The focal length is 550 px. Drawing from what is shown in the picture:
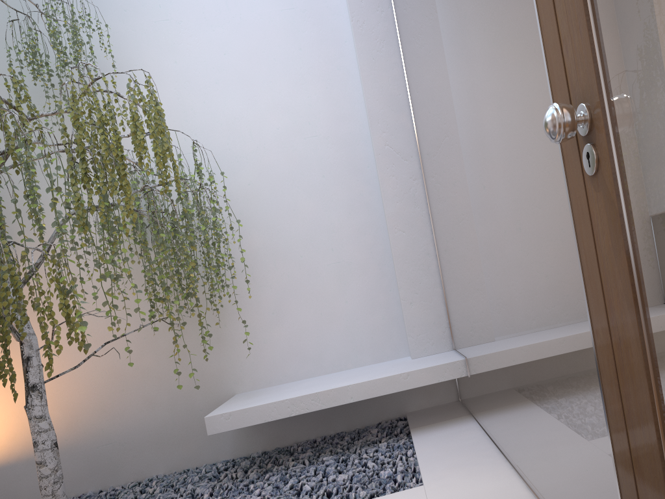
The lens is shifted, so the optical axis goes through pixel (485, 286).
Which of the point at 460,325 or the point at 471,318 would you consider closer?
the point at 471,318

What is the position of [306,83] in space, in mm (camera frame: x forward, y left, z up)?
(3727, 1251, 1385)

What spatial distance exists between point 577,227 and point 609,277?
0.51 ft

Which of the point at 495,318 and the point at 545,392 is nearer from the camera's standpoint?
the point at 545,392

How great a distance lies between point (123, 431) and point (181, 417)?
35cm

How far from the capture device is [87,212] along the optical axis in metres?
2.51

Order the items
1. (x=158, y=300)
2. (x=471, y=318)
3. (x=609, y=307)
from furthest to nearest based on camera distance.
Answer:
(x=158, y=300)
(x=471, y=318)
(x=609, y=307)

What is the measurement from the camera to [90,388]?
3.45 meters

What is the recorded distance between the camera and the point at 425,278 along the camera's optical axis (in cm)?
368

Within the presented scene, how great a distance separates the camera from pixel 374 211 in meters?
3.81

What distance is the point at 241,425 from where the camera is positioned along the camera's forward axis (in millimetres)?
2987

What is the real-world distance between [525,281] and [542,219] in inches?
11.9

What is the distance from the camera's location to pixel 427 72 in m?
2.75

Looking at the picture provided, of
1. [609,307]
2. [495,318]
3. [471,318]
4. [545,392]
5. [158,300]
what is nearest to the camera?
[609,307]

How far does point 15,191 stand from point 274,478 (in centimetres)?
246

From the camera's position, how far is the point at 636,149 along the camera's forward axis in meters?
0.88

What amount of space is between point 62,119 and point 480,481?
8.34 ft

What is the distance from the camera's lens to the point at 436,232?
11.6 feet

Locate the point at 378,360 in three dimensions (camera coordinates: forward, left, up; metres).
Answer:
(3.80, 0.74, -0.52)

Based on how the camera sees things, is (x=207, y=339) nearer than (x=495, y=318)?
No

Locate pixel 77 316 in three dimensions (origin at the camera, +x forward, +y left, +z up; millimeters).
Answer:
(2284, 1707, -127)

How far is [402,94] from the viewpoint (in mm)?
3666

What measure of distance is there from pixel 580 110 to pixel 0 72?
4087 mm
